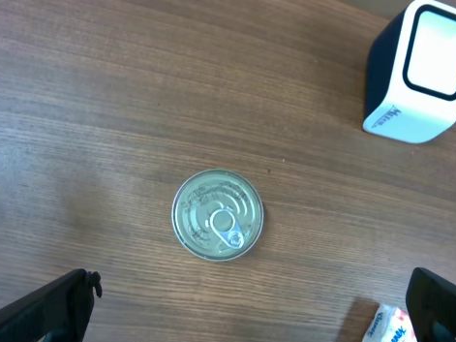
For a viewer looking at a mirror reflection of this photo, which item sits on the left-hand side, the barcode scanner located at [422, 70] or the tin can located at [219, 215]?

the barcode scanner

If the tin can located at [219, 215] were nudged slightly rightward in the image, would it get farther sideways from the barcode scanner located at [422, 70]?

no

